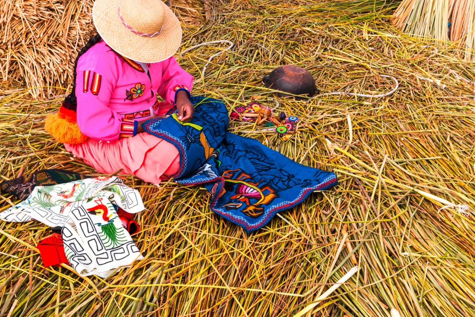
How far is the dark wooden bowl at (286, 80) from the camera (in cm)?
292.4
